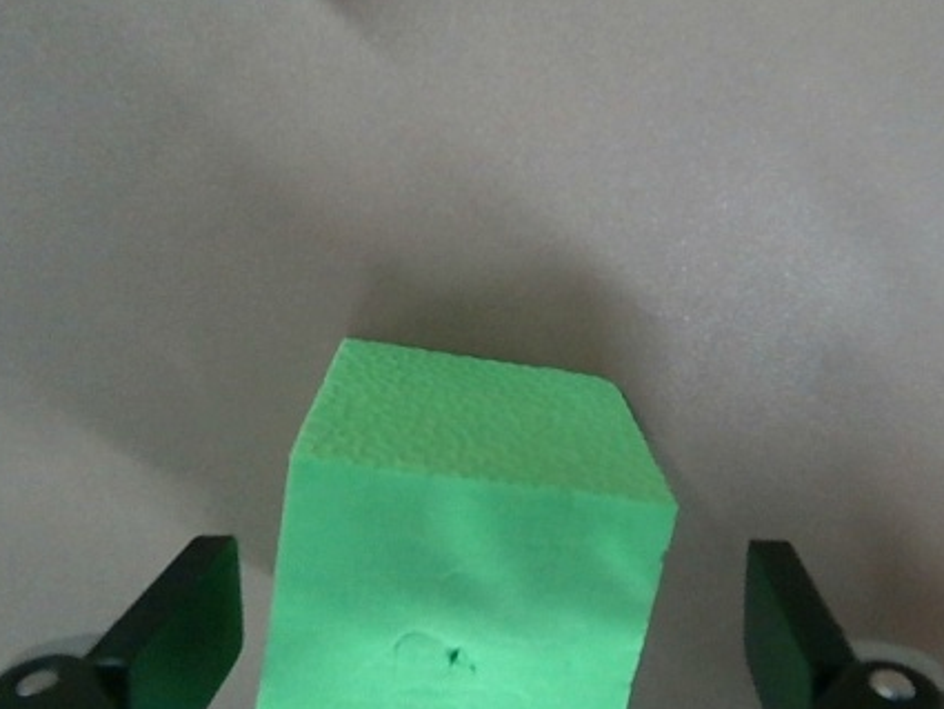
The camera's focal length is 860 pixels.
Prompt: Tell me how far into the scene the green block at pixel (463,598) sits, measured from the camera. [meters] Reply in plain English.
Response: Approximately 0.132 metres.

